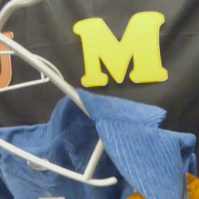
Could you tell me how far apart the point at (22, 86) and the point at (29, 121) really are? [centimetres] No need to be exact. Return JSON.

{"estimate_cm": 18}

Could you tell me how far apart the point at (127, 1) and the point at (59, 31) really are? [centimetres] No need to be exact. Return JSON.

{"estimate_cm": 30}

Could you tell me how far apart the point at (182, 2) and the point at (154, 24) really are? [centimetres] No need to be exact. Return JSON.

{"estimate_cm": 14}

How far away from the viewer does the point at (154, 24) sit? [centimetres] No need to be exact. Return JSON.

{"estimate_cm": 65}

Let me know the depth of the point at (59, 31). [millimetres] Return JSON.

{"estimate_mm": 752}

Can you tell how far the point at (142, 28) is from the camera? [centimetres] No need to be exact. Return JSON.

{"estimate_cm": 67}

